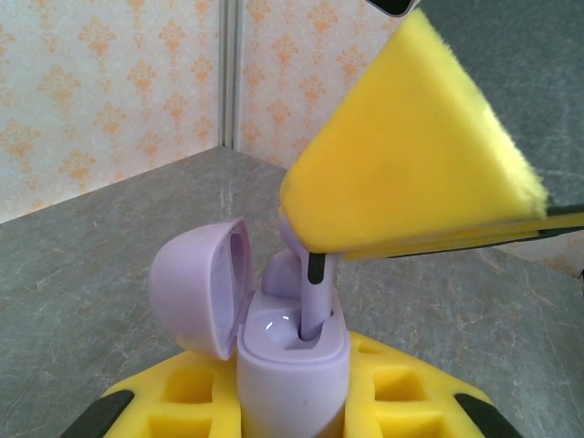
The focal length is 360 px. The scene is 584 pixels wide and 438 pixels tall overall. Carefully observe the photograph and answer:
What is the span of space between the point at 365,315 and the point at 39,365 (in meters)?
0.328

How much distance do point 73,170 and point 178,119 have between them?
0.229 metres

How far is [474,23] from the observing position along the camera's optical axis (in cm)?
5.1

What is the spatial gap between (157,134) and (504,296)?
0.638 metres

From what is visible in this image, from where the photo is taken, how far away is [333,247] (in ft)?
0.207

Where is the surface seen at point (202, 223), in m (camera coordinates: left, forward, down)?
(0.128, 0.539, 0.005)

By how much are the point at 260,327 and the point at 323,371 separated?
16 millimetres

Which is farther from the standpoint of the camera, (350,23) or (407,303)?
(350,23)

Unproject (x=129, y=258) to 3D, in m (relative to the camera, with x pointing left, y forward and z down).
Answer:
(0.201, 0.454, 0.049)

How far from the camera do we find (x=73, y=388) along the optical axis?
305 mm

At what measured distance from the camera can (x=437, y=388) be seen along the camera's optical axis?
62 millimetres

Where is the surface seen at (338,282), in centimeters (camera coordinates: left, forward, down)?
(-6.6, 46.0, 8.0)

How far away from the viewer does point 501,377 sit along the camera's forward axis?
36.3 cm

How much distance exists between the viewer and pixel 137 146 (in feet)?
2.166

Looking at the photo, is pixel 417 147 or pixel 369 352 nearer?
pixel 417 147

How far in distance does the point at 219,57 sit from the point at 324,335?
78.8 centimetres

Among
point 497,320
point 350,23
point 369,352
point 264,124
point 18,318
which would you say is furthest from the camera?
point 264,124

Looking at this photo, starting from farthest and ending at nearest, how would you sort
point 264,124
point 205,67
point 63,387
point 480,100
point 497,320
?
1. point 264,124
2. point 205,67
3. point 497,320
4. point 63,387
5. point 480,100

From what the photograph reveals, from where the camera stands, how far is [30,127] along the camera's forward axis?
1.641 feet

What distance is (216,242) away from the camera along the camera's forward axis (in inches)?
2.54

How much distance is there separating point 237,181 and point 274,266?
602 mm

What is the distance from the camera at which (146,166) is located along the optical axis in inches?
27.30

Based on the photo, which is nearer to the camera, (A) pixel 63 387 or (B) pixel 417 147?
(B) pixel 417 147
